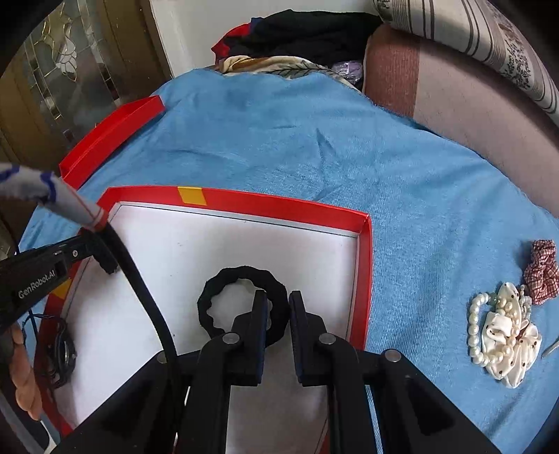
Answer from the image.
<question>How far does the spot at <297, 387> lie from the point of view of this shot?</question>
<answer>Close to 10.2 cm.</answer>
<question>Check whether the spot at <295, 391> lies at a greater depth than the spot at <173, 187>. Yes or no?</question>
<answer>no</answer>
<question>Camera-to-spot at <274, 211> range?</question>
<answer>That's 15.5 cm.</answer>
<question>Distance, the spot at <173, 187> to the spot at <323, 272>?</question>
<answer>Around 13.7 cm.</answer>
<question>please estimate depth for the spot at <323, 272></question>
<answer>It's about 13.9 cm away.</answer>
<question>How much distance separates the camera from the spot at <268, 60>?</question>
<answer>Roughly 33.0 cm from the viewpoint.</answer>
